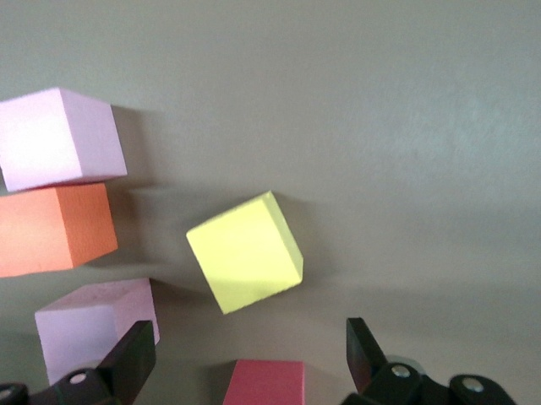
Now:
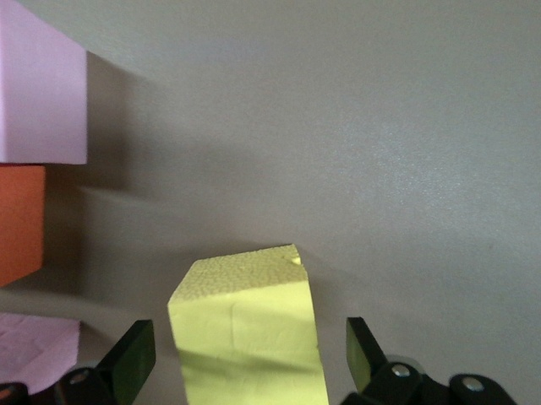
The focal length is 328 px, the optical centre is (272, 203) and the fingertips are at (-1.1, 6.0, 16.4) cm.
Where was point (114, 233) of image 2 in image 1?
[155, 215]
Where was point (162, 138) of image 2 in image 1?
[168, 145]
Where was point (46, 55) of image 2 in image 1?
[89, 114]
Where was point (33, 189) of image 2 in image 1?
[101, 198]
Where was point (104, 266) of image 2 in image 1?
[154, 238]
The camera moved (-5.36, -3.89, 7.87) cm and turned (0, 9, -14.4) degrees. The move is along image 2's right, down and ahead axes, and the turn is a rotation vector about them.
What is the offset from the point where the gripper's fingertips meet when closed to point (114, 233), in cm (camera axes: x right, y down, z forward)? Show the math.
Match in image 1: (155, 215)
Lens distortion: small
With the camera's turn undone = (155, 215) rotated by (0, -9, 14.4) degrees = (94, 177)
Disparity in y = 177 − 233 = -56 px
Pixels from centre = 177 − 203 = -26 px
Depth = (focal length × move down − pixels from centre × move ahead) / disparity = (328 × (-3.89) − (-26) × 7.87) / (-56) = (-1275.92 − (-204.62)) / (-56) = -1071.3 / (-56) = 19.1 cm
Right of the camera = (x − centre x) × depth / focal length = (114 − 272) × 19.1 / 328 = -9.2 cm
Down from the camera = (y − centre y) × depth / focal length = (233 − 203) × 19.1 / 328 = 1.7 cm
From the fingertips = (right, down, depth) − fingertips = (-9.2, 1.7, 19.1) − (-1.1, 6.0, 16.4) = (-8.1, -4.3, 2.7) cm
Between the fingers? no
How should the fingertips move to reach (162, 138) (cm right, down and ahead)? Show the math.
Match in image 1: (168, 145)
Lens distortion: small
With the camera's turn undone = (168, 145) rotated by (0, -9, 14.4) degrees = (128, 109)
Disparity in x = 128 − 162 = -34 px
Pixels from centre = 128 − 272 = -144 px
Depth = (focal length × move right − pixels from centre × move ahead) / disparity = (328 × (-5.36) − (-144) × 7.87) / (-34) = (-1758.08 − (-1133.28)) / (-34) = -624.8 / (-34) = 18.4 cm
Right of the camera = (x − centre x) × depth / focal length = (162 − 272) × 18.4 / 328 = -6.2 cm
Down from the camera = (y − centre y) × depth / focal length = (138 − 203) × 18.4 / 328 = -3.6 cm
From the fingertips = (right, down, depth) − fingertips = (-6.2, -3.6, 18.4) − (-1.1, 6.0, 16.4) = (-5.1, -9.6, 2.0) cm
Between the fingers? no
